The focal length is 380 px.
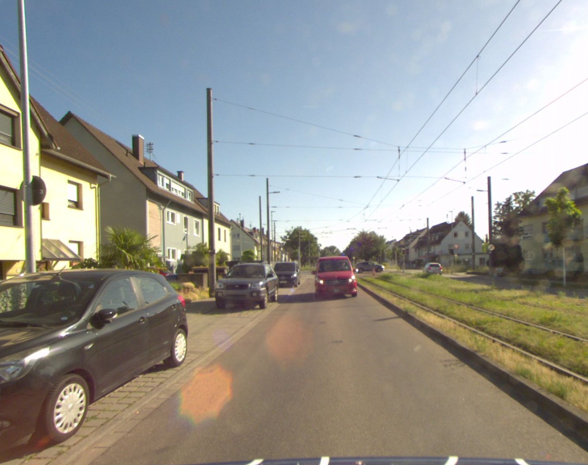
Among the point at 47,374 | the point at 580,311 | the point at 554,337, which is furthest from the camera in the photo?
the point at 580,311

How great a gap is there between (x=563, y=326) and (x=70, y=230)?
19539 millimetres

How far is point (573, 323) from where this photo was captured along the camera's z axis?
8763mm

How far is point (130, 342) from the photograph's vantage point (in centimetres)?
449

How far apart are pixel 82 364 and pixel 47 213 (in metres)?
15.9

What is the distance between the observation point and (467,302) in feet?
45.4

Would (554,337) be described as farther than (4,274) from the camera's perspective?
No

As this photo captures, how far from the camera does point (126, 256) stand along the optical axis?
14.1 m

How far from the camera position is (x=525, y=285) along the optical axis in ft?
83.6

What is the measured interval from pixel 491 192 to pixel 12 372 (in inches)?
1599

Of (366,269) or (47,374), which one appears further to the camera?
(366,269)

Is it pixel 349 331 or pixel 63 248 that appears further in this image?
pixel 63 248

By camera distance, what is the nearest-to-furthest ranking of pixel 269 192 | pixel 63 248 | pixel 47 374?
pixel 47 374 < pixel 63 248 < pixel 269 192

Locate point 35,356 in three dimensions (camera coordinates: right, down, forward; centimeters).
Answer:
(-216, 106, 332)

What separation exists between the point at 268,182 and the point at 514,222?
25.8 metres

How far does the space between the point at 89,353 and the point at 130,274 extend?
37.6 ft

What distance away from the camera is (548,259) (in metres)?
34.8

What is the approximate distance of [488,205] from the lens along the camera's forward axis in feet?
121

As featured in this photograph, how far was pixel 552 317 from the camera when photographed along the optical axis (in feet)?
34.4

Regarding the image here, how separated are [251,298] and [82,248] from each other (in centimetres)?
1102

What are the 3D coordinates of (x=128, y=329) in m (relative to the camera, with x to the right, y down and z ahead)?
(-1.94, 1.17, 4.60)

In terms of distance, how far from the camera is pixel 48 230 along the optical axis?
56.0 ft

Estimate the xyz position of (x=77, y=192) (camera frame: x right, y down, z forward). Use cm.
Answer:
(-1029, -182, 1948)
